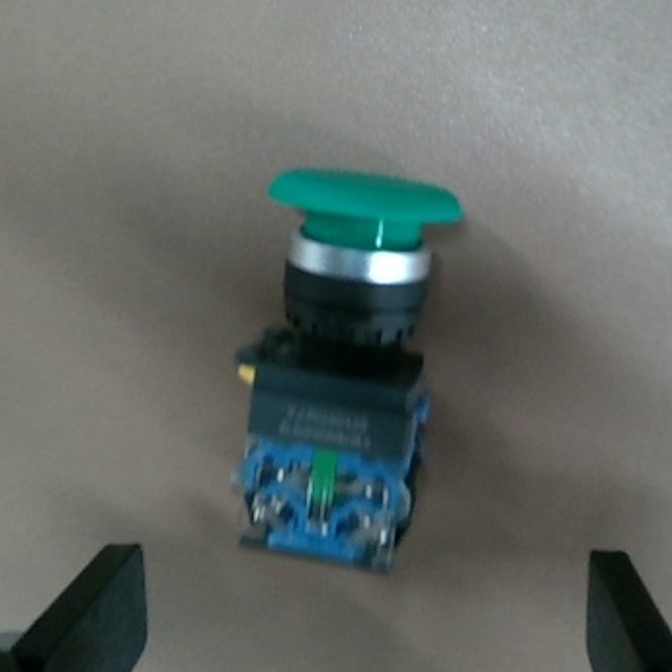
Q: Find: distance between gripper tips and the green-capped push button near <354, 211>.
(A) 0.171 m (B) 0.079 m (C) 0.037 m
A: B
